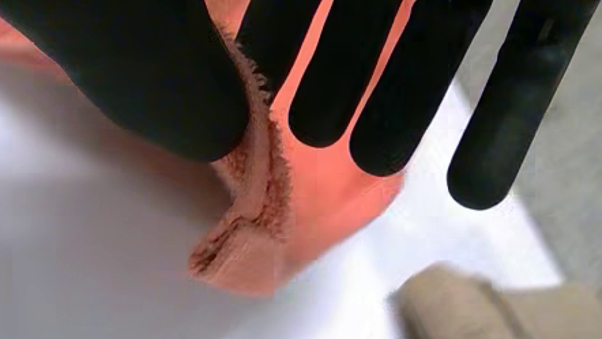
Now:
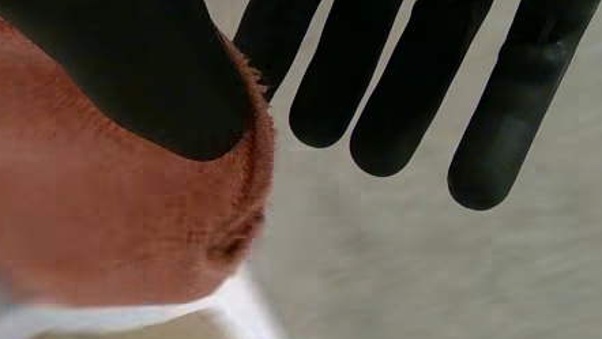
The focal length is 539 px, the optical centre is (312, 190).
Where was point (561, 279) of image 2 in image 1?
out of view
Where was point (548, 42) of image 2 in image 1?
on the gripper
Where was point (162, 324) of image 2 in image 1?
[540, 292]
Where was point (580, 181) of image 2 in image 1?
out of view
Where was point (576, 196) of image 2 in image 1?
out of view
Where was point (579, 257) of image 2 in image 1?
out of view
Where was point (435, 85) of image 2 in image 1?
on the gripper
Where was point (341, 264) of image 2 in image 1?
out of view
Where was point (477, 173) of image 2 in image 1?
on the gripper
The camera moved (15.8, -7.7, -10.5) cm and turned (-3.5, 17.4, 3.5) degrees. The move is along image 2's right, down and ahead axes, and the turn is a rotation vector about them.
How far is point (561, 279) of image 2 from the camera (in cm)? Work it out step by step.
In image 1: out of view, so can't triangulate
Depth by eye ≈ 61.3 cm
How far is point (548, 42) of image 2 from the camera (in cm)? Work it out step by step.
In image 1: it moves with the camera, so can't triangulate
Depth by eye ≈ 11.2 cm
